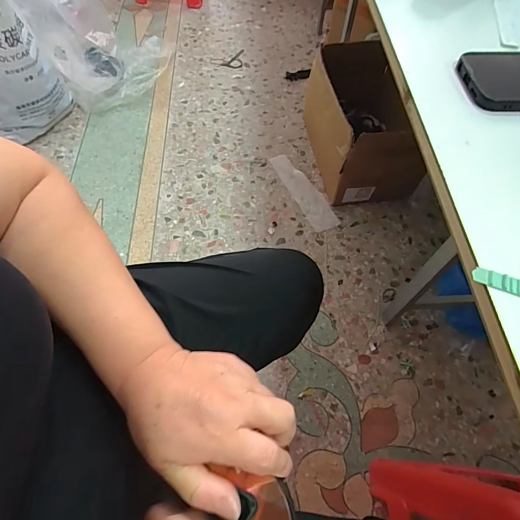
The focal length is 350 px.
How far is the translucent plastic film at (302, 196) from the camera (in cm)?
125.0
